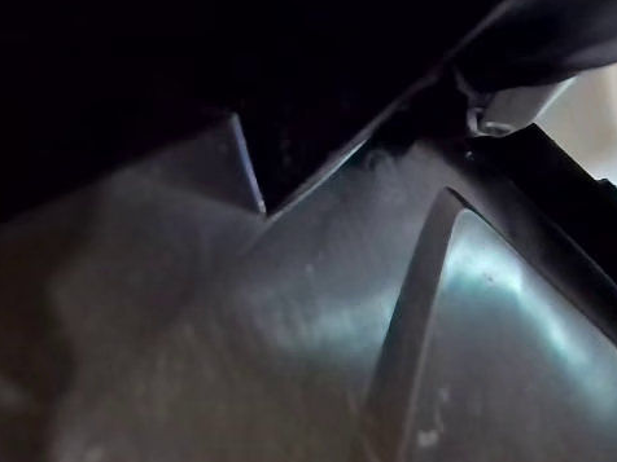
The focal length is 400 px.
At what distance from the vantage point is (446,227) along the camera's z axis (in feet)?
0.37

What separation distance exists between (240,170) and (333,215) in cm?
2.4

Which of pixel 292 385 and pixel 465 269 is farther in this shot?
pixel 465 269

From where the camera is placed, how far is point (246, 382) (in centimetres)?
6.2

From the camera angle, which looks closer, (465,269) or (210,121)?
(210,121)

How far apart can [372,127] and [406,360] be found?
49mm

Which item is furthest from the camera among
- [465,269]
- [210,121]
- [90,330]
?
[465,269]

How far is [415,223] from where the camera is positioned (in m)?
0.10

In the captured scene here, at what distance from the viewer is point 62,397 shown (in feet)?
0.16

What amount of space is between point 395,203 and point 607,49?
50 mm

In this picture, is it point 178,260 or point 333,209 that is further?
point 333,209

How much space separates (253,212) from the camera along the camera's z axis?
0.08m

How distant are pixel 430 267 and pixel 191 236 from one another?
0.205 ft

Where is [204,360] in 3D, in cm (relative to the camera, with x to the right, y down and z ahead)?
(-1.6, 1.9, 6.0)

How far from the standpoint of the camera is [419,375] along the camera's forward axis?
0.283ft

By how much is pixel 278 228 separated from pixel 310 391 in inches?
1.17

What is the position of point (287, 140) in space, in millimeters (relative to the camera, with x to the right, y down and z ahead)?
(-4, -16, 70)

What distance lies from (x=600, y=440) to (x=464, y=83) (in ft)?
0.36

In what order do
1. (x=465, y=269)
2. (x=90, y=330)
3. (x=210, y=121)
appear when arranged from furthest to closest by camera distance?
(x=465, y=269)
(x=210, y=121)
(x=90, y=330)

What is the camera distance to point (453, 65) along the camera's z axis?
0.06 m

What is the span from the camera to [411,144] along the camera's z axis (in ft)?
0.36

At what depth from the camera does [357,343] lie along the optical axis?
0.259 feet

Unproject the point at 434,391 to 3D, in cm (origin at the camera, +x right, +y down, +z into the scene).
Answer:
(2.6, 3.4, 8.7)
